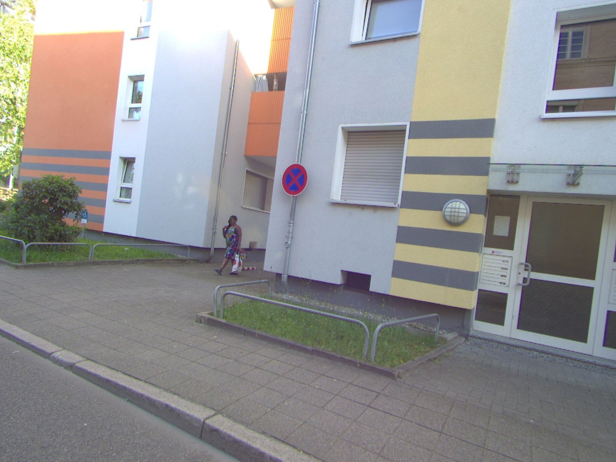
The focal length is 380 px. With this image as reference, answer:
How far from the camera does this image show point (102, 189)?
13.7 m

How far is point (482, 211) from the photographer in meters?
5.75

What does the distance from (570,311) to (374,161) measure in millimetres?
3748

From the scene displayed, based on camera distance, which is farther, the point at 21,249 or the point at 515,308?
the point at 21,249

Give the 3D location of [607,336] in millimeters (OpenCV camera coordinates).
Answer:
(4094, 1391, 5282)

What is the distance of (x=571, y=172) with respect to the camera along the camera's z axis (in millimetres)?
5309

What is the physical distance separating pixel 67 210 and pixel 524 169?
9.64m

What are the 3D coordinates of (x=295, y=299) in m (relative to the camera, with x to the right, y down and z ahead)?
(-0.23, 1.24, 7.11)

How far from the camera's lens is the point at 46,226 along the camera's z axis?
907 cm

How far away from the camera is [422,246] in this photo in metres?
6.13

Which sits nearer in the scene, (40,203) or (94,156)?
(40,203)

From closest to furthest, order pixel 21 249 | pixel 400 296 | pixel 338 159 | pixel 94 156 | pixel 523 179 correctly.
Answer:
1. pixel 523 179
2. pixel 400 296
3. pixel 338 159
4. pixel 21 249
5. pixel 94 156

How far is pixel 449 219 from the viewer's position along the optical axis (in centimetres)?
596

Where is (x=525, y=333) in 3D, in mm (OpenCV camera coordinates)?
(3273, 1499, 5783)

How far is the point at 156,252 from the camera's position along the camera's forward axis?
11.3 m

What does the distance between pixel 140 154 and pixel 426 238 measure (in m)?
10.7

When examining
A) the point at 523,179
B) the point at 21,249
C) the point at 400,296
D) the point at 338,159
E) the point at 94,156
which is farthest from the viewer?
the point at 94,156

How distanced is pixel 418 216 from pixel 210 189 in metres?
7.44

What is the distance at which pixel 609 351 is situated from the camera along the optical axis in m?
5.31

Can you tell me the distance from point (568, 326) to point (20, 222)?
11259 millimetres

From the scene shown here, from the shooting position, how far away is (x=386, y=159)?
684 cm

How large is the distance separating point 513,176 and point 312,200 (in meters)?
3.28

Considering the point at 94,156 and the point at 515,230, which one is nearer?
the point at 515,230
